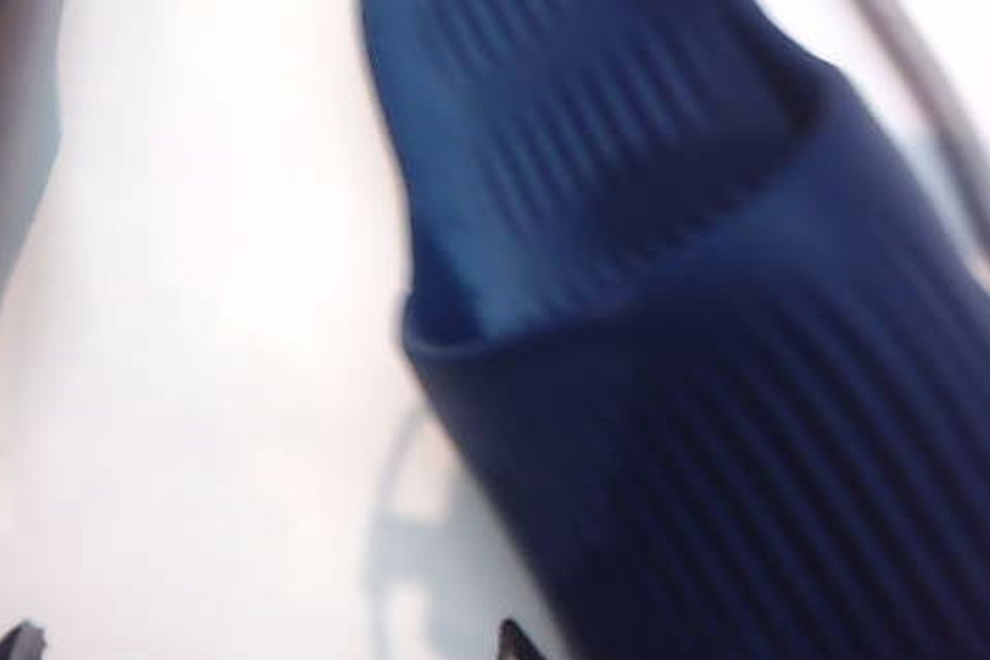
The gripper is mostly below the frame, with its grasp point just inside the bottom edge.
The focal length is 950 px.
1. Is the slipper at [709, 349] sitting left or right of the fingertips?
Right
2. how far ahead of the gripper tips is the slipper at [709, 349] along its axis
Roughly 61 millimeters
